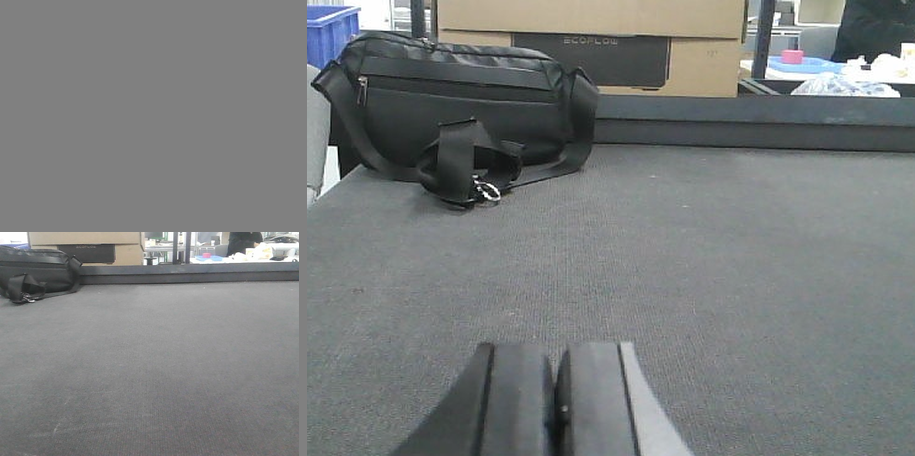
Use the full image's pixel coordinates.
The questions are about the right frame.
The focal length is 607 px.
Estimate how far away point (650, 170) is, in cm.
79.4
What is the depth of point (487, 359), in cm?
9.7
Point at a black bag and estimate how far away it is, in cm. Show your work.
Pixel: (459, 101)
Opposite edges: (332, 107), (591, 141)
Size in the image = √((591 - 332)² + (141 - 107)²) = 261 px
Actual size ≈ 32.5 cm
Depth = focal length · actual size / size in the image = 607 · 32.5 / 261 = 75.6 cm
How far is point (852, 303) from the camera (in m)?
0.464
